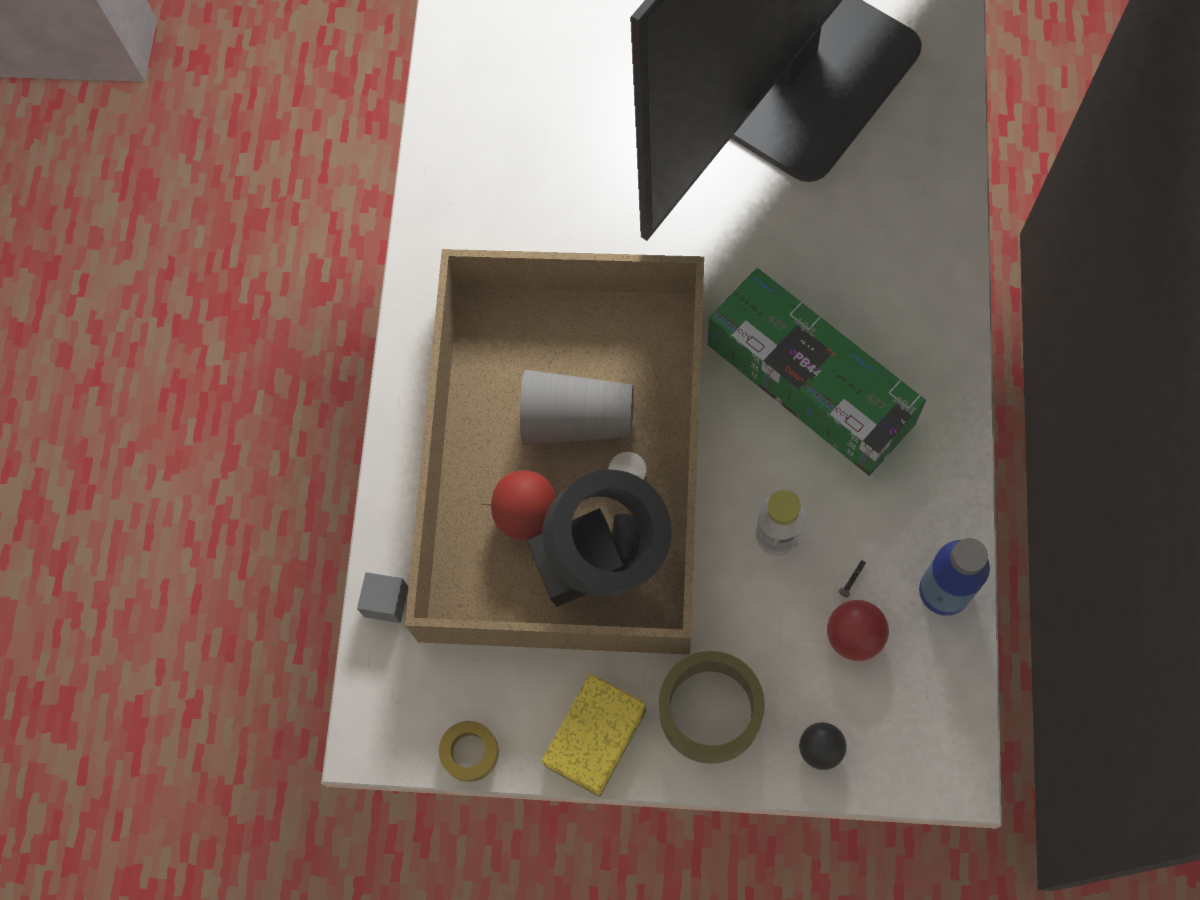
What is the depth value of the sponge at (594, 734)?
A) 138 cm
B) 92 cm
A
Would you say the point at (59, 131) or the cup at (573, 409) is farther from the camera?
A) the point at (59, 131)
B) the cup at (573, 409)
A
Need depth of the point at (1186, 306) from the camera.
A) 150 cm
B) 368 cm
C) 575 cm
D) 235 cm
A
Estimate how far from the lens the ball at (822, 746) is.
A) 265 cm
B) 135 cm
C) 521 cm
B
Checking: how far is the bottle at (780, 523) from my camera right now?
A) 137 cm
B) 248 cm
A
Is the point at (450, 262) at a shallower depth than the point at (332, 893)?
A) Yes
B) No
A
